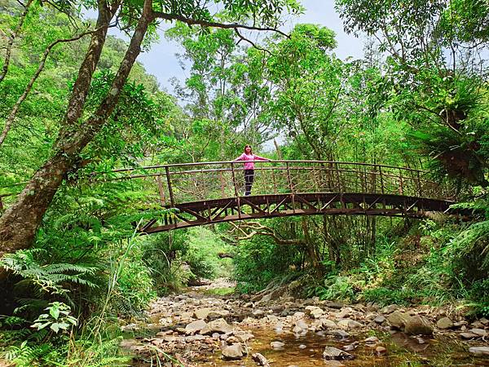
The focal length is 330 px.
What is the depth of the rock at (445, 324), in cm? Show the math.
Edge pixels: (436, 323), (453, 324)
Real size ~ 28.8 cm
Size in pixels = sqrt((453 - 436)**2 + (324 - 323)**2) = 17 px
Distance = focal length * real size / size in pixels = 330 * 28.8 / 17 = 559.1 cm
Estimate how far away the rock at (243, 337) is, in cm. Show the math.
Edge pixels: (236, 337), (253, 335)
Real size ~ 32.3 cm
Size in pixels = sqrt((253 - 236)**2 + (337 - 335)**2) = 17 px
Distance = focal length * real size / size in pixels = 330 * 32.3 / 17 = 627.0 cm
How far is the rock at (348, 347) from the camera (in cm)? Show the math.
Edge pixels: (341, 348), (356, 347)
Real size ~ 22.0 cm
Size in pixels = sqrt((356 - 341)**2 + (348 - 347)**2) = 15 px
Distance = focal length * real size / size in pixels = 330 * 22.0 / 15 = 484.0 cm
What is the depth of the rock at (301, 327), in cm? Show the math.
Edge pixels: (292, 327), (308, 327)
Real size ~ 30.4 cm
Size in pixels = 308 - 292 = 16 px
Distance = focal length * real size / size in pixels = 330 * 30.4 / 16 = 627.0 cm
